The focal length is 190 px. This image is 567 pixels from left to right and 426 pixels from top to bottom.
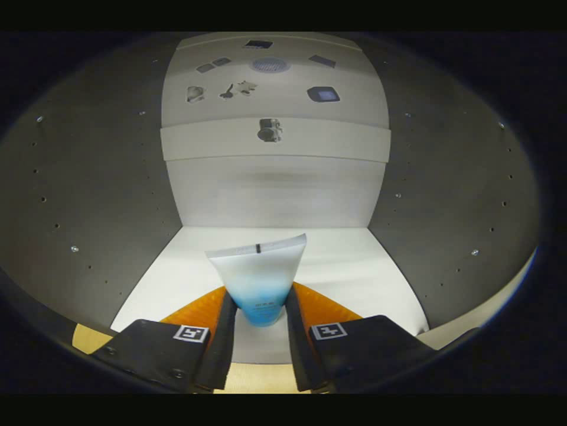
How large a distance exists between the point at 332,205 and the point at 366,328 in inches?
11.94

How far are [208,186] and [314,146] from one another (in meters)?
0.20

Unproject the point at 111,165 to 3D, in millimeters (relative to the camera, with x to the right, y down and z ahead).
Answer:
(-218, -75, 170)

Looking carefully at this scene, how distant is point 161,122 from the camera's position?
26.2 cm

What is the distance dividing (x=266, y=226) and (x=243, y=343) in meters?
0.26

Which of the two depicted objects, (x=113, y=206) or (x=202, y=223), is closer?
(x=113, y=206)

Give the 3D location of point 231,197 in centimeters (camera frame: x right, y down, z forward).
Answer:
(-9.4, -3.3, 34.2)

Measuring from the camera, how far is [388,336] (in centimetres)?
5.6

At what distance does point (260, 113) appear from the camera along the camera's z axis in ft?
0.89

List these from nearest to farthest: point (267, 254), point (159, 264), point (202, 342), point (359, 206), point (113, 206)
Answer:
point (202, 342) < point (267, 254) < point (113, 206) < point (159, 264) < point (359, 206)

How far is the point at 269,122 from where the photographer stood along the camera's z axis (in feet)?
0.91

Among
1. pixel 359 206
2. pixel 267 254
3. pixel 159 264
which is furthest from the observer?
pixel 359 206

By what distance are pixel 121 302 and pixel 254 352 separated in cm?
19.8

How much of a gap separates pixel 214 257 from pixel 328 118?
299 mm

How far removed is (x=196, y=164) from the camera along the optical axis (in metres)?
0.31

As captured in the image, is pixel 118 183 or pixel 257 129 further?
pixel 257 129

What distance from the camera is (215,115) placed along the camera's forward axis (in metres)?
0.27

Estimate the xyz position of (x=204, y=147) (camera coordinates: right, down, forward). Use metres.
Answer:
(-0.130, -0.130, 0.291)

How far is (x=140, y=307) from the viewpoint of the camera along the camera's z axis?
0.17m

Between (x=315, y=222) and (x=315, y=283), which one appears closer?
(x=315, y=283)

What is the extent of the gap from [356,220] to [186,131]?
1.216 feet

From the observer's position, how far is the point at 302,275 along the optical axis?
0.828 feet

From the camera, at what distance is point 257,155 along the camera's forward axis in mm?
304
